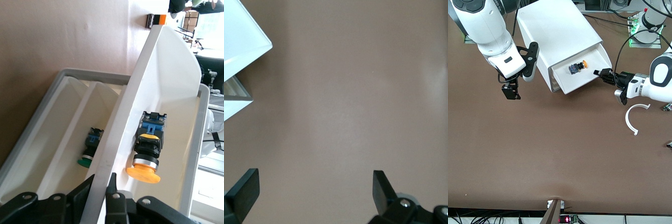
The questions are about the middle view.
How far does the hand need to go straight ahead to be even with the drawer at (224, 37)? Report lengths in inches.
Around 7.0 inches forward.
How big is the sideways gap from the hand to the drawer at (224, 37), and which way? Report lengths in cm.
16.4 centimetres to the left, more or less.
